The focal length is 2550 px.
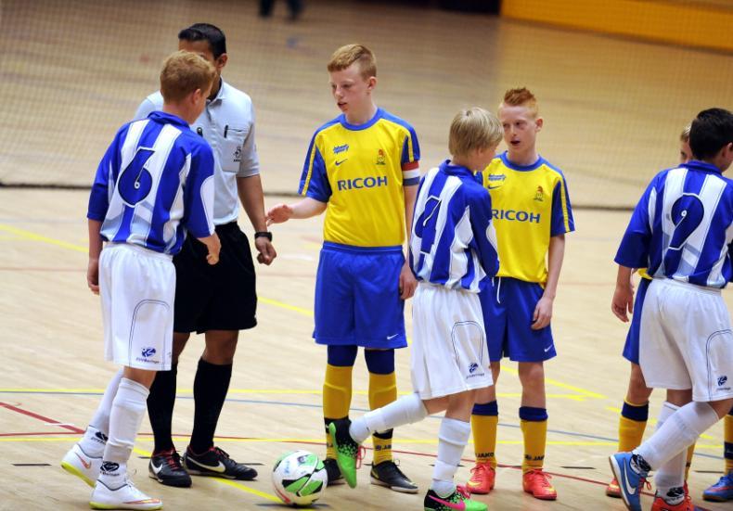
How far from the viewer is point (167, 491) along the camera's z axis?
11.2 meters

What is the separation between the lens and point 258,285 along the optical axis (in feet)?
68.8

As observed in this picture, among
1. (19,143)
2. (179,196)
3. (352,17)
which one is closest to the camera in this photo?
(179,196)

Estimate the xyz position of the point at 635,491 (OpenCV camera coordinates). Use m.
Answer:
(1.17, 1.03, 11.11)

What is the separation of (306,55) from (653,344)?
53.4 metres

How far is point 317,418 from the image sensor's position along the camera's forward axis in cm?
1420

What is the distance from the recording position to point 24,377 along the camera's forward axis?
14.7 metres

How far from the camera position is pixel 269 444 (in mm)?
13023

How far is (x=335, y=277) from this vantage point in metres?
11.9

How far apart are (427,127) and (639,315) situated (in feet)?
107

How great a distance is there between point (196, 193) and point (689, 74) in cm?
5495

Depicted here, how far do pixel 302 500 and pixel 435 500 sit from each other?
0.58 meters

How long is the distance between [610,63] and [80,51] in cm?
1663

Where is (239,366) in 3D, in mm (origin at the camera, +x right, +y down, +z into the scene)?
(-805, 708, 16203)

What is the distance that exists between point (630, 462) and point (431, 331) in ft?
3.56

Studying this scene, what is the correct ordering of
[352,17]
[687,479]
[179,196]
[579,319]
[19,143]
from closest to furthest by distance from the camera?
[179,196] → [687,479] → [579,319] → [19,143] → [352,17]

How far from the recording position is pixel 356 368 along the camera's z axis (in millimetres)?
16656

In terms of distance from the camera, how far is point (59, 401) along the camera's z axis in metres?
13.9

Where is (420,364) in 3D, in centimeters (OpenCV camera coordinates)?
(23, 47, 1095)

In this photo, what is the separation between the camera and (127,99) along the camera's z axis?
44.0 meters

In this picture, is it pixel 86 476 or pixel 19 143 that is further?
pixel 19 143

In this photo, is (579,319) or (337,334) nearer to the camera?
(337,334)

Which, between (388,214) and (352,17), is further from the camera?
(352,17)
